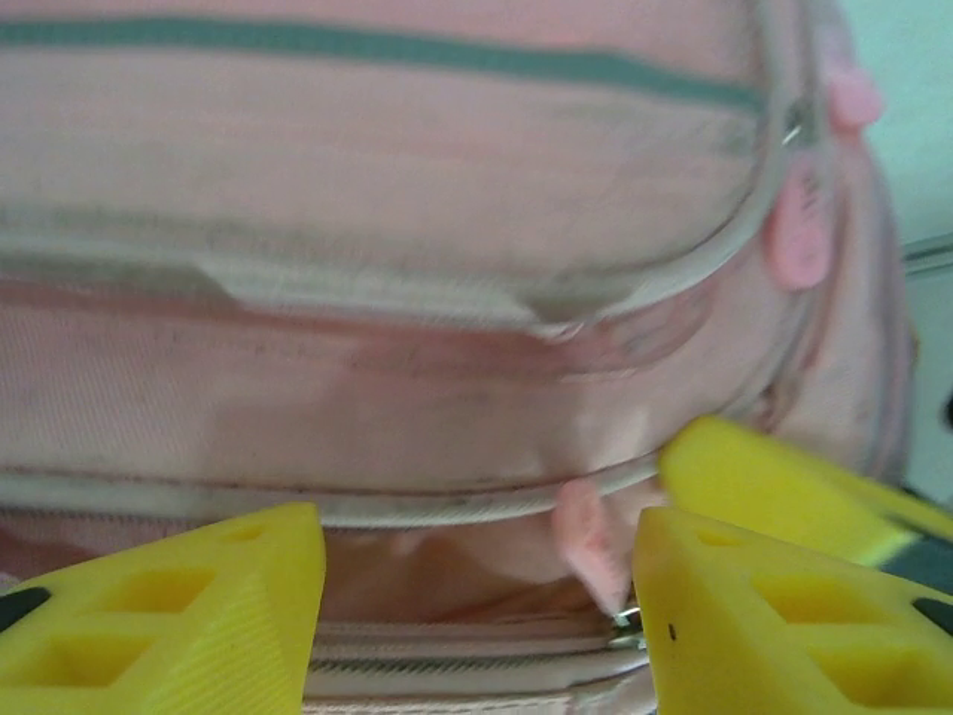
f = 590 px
the backpack @ (630, 164) left-right relation to gripper: right
